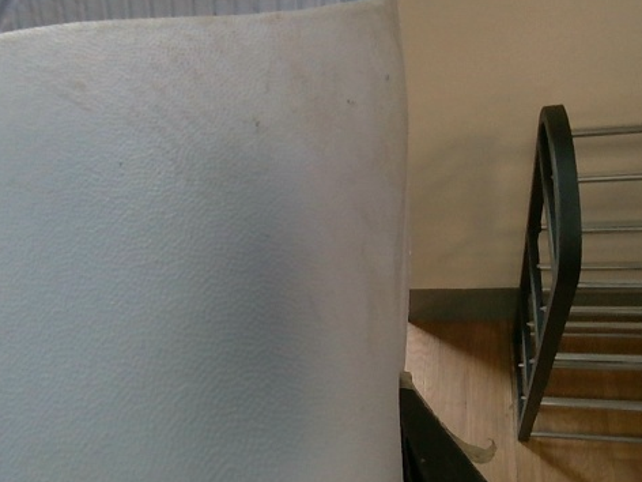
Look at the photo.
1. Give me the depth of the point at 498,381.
The camera is 84.1 centimetres from the point at 498,381.
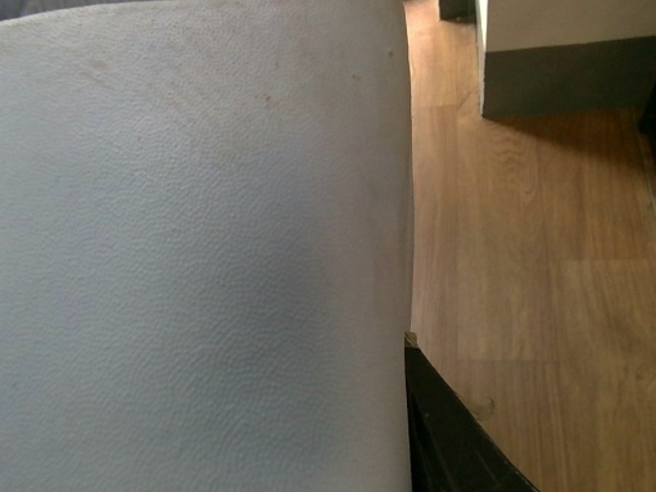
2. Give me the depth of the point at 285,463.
The camera is 6.1 centimetres from the point at 285,463.
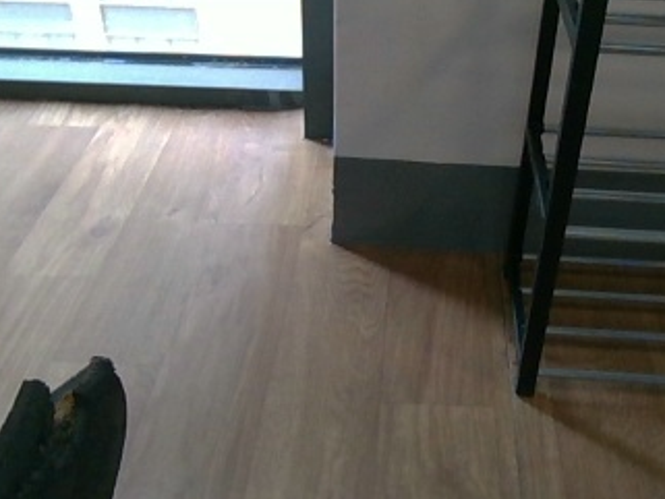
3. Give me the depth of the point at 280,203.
The camera is 105.1 centimetres from the point at 280,203.
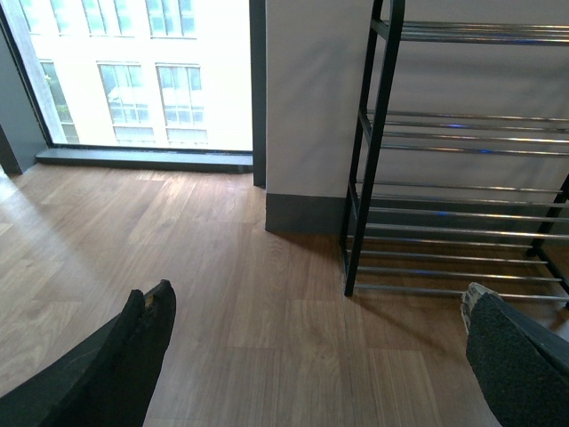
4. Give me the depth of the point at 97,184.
The camera is 121.3 centimetres from the point at 97,184.
